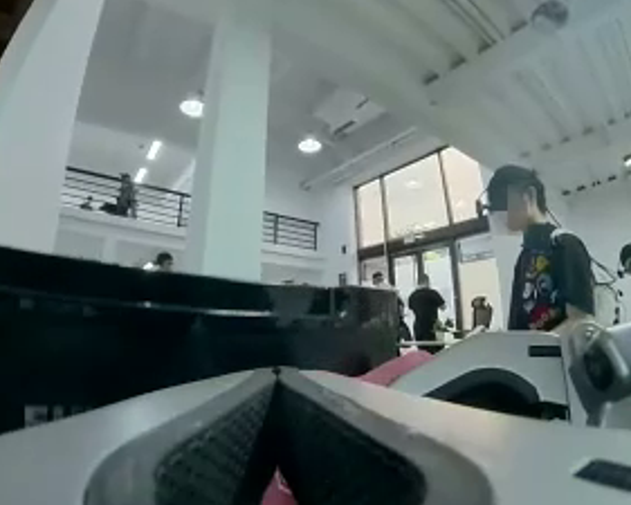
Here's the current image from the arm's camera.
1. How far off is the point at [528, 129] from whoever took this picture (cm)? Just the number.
305.3
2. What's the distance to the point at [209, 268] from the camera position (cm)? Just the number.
108.2
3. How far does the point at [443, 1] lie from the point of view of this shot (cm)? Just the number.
167.0
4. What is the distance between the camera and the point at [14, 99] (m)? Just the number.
0.932
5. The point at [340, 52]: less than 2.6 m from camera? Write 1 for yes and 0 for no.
1
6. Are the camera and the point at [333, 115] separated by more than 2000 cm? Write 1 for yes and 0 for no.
0
